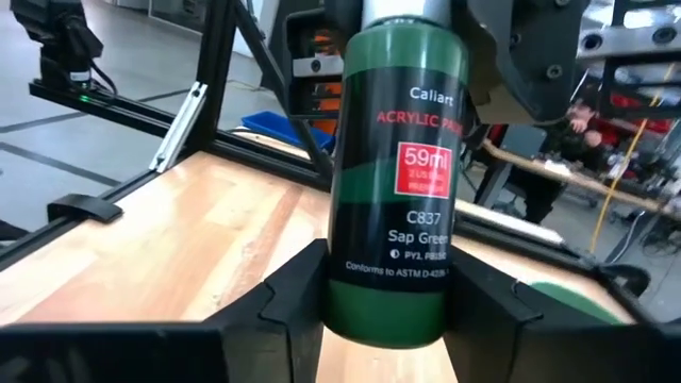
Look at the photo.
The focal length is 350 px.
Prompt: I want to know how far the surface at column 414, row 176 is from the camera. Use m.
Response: 0.080 metres

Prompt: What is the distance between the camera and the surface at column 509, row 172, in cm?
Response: 222.9 centimetres

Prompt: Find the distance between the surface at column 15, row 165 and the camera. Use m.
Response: 1.728 metres

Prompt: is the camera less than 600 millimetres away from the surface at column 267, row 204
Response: yes

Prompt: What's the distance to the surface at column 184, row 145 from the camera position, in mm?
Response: 537 millimetres

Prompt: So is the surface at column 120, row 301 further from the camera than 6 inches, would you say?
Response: yes

